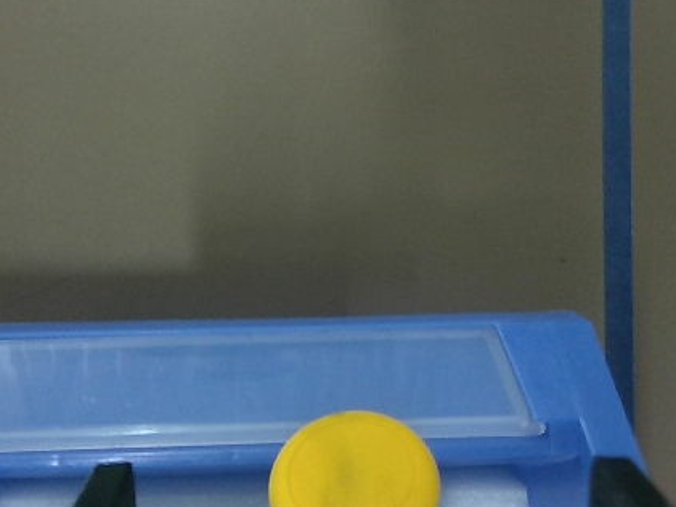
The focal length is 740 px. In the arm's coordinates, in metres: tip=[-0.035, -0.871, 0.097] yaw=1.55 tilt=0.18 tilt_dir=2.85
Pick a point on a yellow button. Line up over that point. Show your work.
Yellow button: at (355, 477)
Spot straight below the gripper: (352, 468)
Offset right in the picture ≈ 0.001 m
Offset up in the picture ≈ -0.001 m
Picture right, in the arm's axes = (cos(yaw), sin(yaw)) = (cos(1.55), sin(1.55)) = (0.021, 1.000)
Picture up, in the arm's axes = (-sin(yaw), cos(yaw)) = (-1.000, 0.021)
Move = offset right × picture right + offset up × picture up = 0.001 × (0.021, 1.000) + (-0.001) × (-1.000, 0.021) = (0.001, 0.001) m
New position = tip + move = (-0.035, -0.871) + (0.001, 0.001) = (-0.034, -0.870) m
Distance to move = √(0.001² + 0.001²) = 0.001 m
Lined up before the move (within 0.02 m)? 0.001 < 0.02, so yes
